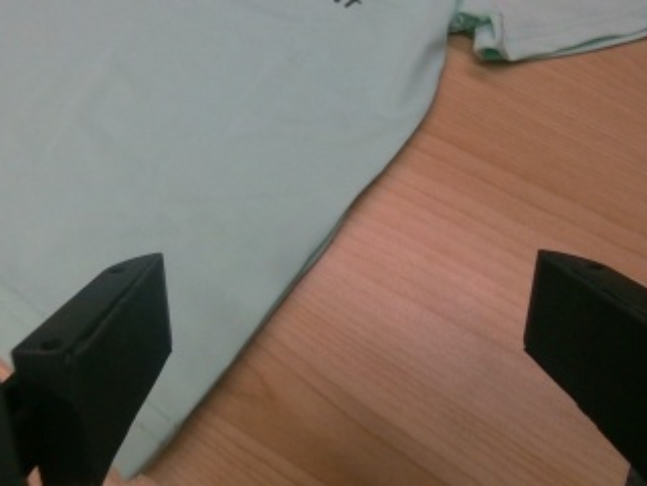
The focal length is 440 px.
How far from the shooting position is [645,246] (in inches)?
6.99

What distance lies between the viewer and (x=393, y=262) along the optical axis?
0.168 metres

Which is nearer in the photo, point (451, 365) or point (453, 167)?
point (451, 365)

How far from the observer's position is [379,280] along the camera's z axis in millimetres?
164

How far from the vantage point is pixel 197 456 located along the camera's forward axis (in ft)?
0.434

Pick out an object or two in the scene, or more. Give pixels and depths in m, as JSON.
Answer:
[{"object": "shirt", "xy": [128, 142], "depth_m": 0.186}]

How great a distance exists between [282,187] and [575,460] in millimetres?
137

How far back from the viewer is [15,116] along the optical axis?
0.190 metres

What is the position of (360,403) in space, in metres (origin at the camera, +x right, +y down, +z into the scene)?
(0.012, 0.052, 0.143)

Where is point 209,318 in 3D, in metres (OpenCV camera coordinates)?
(-0.040, 0.026, 0.151)

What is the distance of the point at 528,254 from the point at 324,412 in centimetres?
9.9

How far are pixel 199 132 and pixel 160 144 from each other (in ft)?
0.057

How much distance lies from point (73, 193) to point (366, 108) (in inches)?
5.16

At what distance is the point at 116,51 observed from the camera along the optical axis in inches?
8.35

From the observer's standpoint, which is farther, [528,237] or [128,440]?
[528,237]

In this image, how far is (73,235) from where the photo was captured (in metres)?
0.164

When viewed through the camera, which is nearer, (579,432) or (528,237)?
(579,432)

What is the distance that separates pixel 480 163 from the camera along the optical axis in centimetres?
19.3
